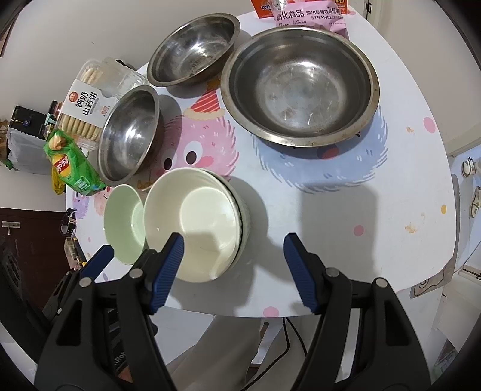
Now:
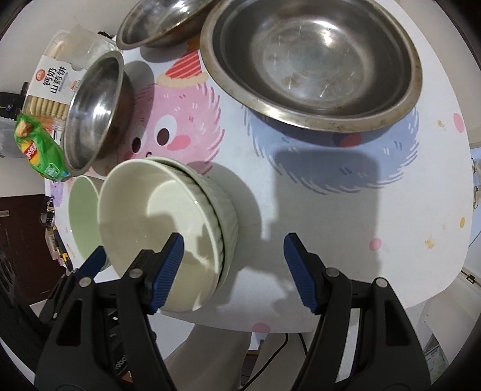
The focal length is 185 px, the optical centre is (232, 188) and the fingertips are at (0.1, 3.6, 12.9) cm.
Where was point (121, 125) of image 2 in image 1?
[156, 147]
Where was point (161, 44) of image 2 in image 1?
[186, 83]
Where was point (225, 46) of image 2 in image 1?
[237, 89]
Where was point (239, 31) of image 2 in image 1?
[247, 78]
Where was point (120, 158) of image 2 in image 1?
[152, 174]
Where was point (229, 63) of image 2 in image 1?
[241, 103]
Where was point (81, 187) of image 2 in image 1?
[120, 196]
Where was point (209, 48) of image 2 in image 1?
[227, 93]
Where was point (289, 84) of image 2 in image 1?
[284, 117]
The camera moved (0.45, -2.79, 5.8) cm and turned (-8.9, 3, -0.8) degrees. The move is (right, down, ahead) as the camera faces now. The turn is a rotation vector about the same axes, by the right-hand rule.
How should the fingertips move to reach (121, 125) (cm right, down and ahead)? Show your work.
Same point in image 1: (156, 147)
Lens distortion: too large to triangulate
Depth by eye ≈ 18.4 cm
Right of the camera ≈ -13.4 cm
Down from the camera ≈ -7.6 cm
From the fingertips = (right, down, depth) - fingertips = (-13.4, -7.6, 18.4) - (0.1, 3.6, 12.9) = (-13.5, -11.2, 5.5) cm
Is that point where the fingertips would close? no
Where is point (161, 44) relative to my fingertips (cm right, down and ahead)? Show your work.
Same point in image 1: (186, 83)
Lens distortion: too large to triangulate
Depth by eye ≈ 16.1 cm
Right of the camera ≈ -8.7 cm
Down from the camera ≈ -17.6 cm
From the fingertips = (right, down, depth) - fingertips = (-8.7, -17.6, 16.1) - (0.1, 3.6, 12.9) = (-8.8, -21.2, 3.2) cm
Is that point where the fingertips would close? no
